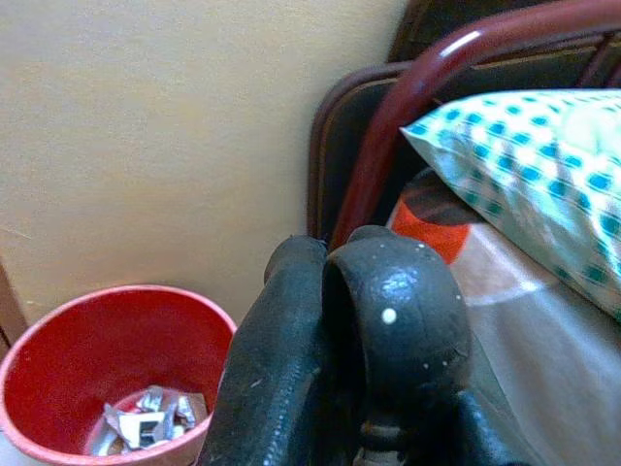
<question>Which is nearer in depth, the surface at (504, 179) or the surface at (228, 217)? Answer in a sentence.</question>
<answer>The nearer one is the surface at (504, 179).</answer>
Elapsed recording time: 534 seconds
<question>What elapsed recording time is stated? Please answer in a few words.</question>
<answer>534 seconds</answer>
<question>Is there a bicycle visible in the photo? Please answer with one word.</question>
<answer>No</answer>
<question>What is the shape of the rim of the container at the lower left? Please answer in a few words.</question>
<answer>Round, appearing oval</answer>
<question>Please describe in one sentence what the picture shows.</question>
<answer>Dark gripper fingers extend into view between a red bin holding scraps of litter and a bed-like surface with a dotted pillow, against a pale wall.</answer>
